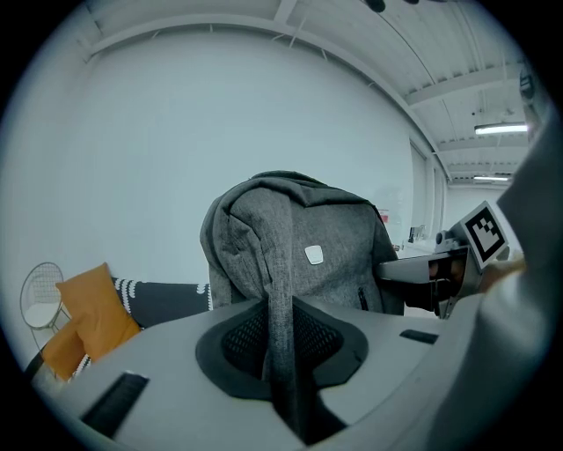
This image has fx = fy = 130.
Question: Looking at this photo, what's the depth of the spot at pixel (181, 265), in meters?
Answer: approximately 0.657 meters

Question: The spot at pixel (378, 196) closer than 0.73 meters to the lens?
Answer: no

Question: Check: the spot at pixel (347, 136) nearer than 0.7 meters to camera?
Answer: no

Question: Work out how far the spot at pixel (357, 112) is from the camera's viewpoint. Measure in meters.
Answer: approximately 0.934 meters

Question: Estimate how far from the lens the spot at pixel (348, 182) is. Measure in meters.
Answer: approximately 0.966 meters

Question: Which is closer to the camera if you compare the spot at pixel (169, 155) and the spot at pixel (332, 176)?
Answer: the spot at pixel (169, 155)

